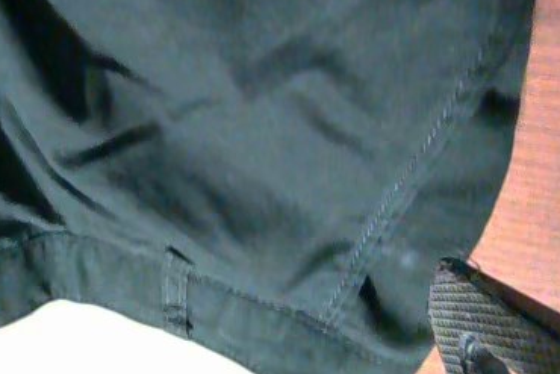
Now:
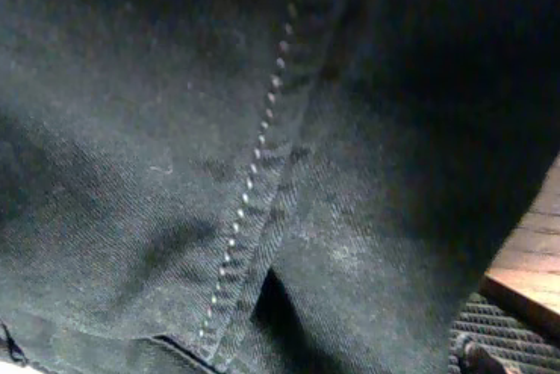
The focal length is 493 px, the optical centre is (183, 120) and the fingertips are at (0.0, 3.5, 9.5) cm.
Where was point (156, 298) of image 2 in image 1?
[314, 280]
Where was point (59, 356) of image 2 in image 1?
[222, 329]
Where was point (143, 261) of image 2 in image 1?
[311, 260]
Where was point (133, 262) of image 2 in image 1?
[301, 261]
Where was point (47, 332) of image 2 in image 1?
[222, 312]
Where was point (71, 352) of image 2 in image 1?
[231, 325]
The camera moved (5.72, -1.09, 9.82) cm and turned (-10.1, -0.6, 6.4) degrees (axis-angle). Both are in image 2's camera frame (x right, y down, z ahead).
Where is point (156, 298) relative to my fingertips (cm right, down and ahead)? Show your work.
Same point in image 1: (314, 280)
Lens distortion: small
Without the rotation = (314, 280) rotated by (10.1, 0.6, -6.4) degrees = (326, 174)
Disparity in x = 326 - 156 = 170 px
Pixels from centre = 326 - 183 = 143 px
Depth = (focal length * move right - pixels from centre * move ahead) / disparity = (493 * 5.72 - 143 * 9.82) / 170 = (2819.96 - 1404.26) / 170 = 1415.7 / 170 = 8.3 cm
Right of the camera = (x - centre x) * depth / focal length = (156 - 183) * 8.3 / 493 = -0.5 cm
Down from the camera = (y - centre y) * depth / focal length = (298 - 120) * 8.3 / 493 = 3.0 cm
Offset = (right, down, depth) - fingertips = (-0.5, 3.0, 8.3) - (0.0, 3.5, 9.5) = (-0.5, -0.5, -1.2) cm
Between the fingers? yes
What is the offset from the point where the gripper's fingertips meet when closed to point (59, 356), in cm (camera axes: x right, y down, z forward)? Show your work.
Same point in image 1: (222, 329)
Lens distortion: small
Without the rotation = (222, 329) rotated by (10.1, 0.6, -6.4) degrees = (242, 228)
Disparity in x = 242 - 59 = 183 px
Pixels from centre = 242 - 183 = 59 px
Depth = (focal length * move right - pixels from centre * move ahead) / disparity = (493 * 5.72 - 59 * 9.82) / 183 = (2819.96 - 579.38) / 183 = 2240.58 / 183 = 12.2 cm
Right of the camera = (x - centre x) * depth / focal length = (59 - 183) * 12.2 / 493 = -3.1 cm
Down from the camera = (y - centre y) * depth / focal length = (356 - 120) * 12.2 / 493 = 5.8 cm
Offset = (right, down, depth) - fingertips = (-3.1, 5.8, 12.2) - (0.0, 3.5, 9.5) = (-3.1, 2.3, 2.7) cm
Between the fingers? no
